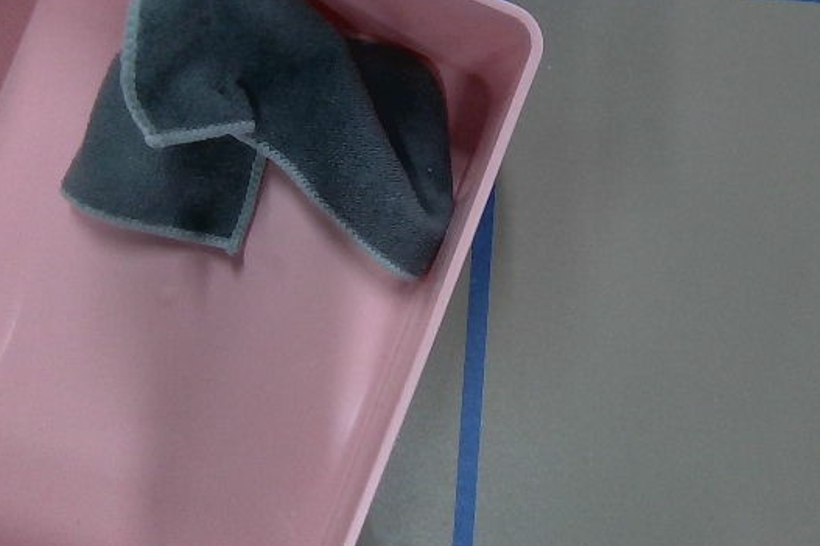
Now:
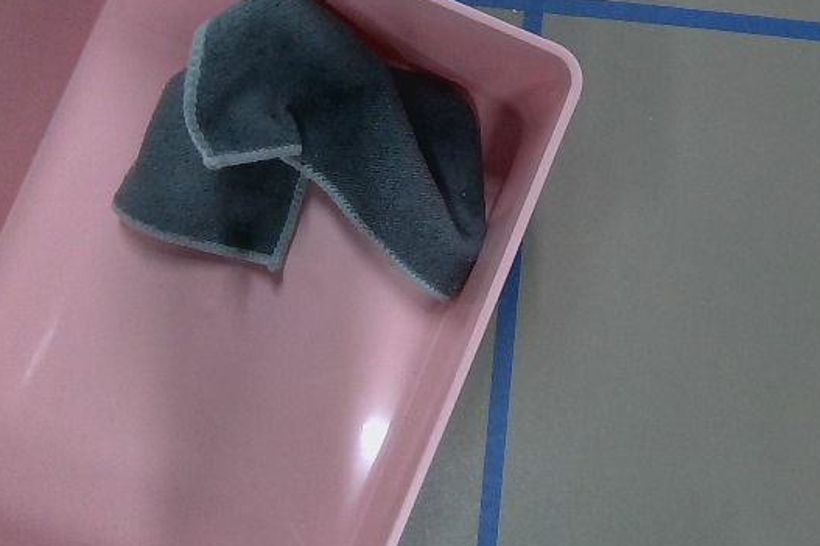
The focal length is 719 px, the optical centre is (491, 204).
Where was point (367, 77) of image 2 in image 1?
[322, 47]
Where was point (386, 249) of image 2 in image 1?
[349, 229]
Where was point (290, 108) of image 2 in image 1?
[240, 82]
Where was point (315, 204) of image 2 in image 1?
[274, 183]
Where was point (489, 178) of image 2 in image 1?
[456, 152]
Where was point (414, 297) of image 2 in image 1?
[381, 278]
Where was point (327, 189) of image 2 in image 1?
[285, 167]
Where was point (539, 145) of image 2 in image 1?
[501, 114]
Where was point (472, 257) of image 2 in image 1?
[439, 235]
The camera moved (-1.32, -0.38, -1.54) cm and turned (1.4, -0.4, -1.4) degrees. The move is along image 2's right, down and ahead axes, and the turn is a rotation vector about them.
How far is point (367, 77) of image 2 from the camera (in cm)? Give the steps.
Same point in image 1: (322, 47)
Lens distortion: small
With the camera's turn undone = (322, 47) rotated by (-1.4, 0.4, 1.4) degrees = (332, 62)
Shift in x = 332 − 367 = -35 px
Pixels from centre = 332 − 491 = -159 px
Depth = (focal length × move right − pixels from centre × move ahead) / shift = (719 × (-1.32) − (-159) × (-1.54)) / (-35) = (-949.08 − 244.86) / (-35) = -1193.94 / (-35) = 34.1 cm
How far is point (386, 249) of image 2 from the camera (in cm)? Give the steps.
Same point in image 1: (349, 229)
Lens distortion: small
With the camera's turn undone = (349, 229) rotated by (-1.4, 0.4, 1.4) degrees = (353, 243)
Shift in x = 353 − 386 = -33 px
Pixels from centre = 353 − 491 = -138 px
Depth = (focal length × move right − pixels from centre × move ahead) / shift = (719 × (-1.32) − (-138) × (-1.54)) / (-33) = (-949.08 − 212.52) / (-33) = -1161.6 / (-33) = 35.2 cm
